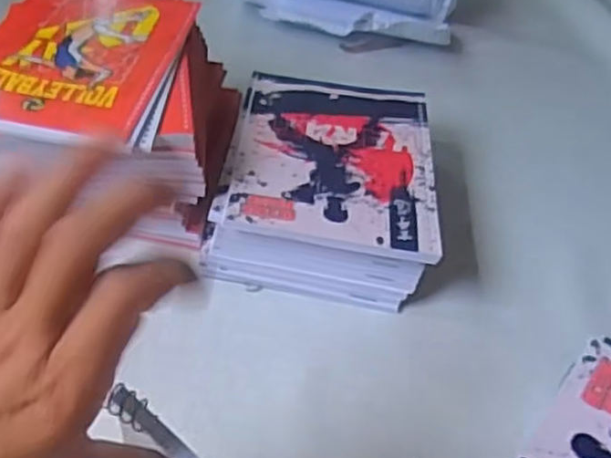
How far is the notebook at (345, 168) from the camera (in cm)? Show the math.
Opposite edges: (236, 146), (435, 184)
True size ≈ 15.8 cm
Apparent size = √((435 - 236)² + (184 - 146)²) = 203 px
Focal length ≈ 720 px
Distance from the camera = focal length × true size / apparent size = 720 × 15.8 / 203 = 56.0 cm
